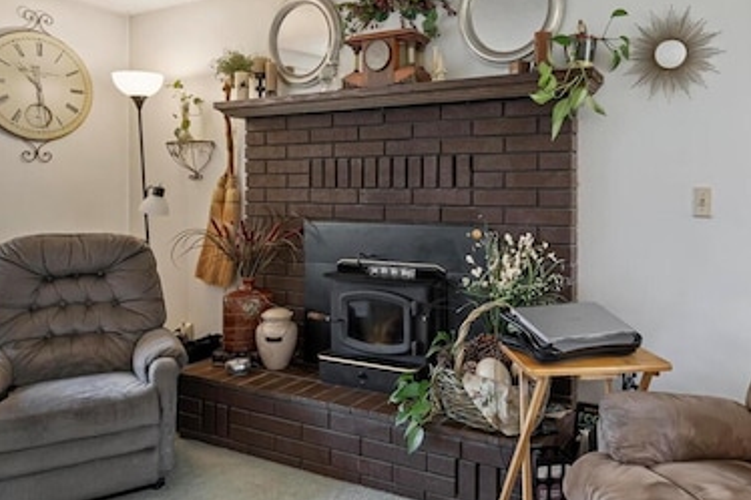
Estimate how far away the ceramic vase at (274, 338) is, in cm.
298.4
